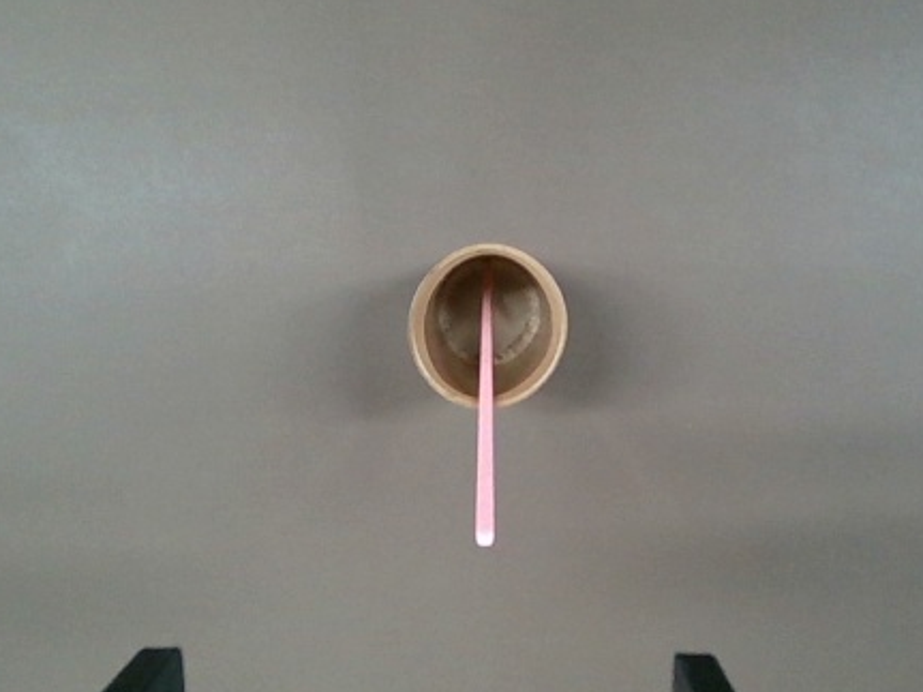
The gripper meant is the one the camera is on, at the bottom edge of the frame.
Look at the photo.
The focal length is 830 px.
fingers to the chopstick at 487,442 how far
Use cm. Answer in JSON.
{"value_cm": 24}
